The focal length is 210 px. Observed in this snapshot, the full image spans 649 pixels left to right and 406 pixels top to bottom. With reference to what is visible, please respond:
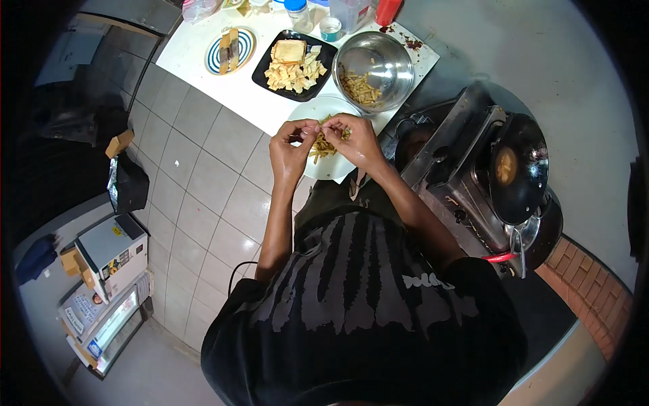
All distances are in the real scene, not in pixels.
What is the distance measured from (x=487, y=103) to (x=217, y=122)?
5.240 ft

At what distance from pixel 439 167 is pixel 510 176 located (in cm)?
25.2

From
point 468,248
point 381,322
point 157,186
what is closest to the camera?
point 381,322

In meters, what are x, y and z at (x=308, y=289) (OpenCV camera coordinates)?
(-0.023, 0.095, 0.232)

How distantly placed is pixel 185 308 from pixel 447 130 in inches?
117.77

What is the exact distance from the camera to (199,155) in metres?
1.380

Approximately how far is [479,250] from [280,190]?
0.830 meters

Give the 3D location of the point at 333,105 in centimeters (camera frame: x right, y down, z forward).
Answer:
(1.8, -31.1, 57.1)

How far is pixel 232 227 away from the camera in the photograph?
153.7 centimetres

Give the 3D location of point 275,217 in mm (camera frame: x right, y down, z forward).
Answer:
(-98, 15, 385)

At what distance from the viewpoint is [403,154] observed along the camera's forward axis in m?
1.176

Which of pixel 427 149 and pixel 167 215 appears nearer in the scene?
pixel 427 149

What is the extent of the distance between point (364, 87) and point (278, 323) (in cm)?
57.2

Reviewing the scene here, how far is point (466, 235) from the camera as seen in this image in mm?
666

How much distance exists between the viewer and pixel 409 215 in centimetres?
35.9

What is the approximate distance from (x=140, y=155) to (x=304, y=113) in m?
1.911

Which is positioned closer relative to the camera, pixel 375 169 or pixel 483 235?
pixel 375 169

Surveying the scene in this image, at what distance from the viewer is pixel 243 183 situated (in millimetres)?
1430

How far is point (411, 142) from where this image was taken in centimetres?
114.1

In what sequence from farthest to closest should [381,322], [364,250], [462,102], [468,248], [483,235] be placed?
[468,248]
[483,235]
[462,102]
[364,250]
[381,322]

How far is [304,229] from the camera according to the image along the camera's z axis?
56.5 centimetres

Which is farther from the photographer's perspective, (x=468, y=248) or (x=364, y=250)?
(x=468, y=248)

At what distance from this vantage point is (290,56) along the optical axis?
0.498m
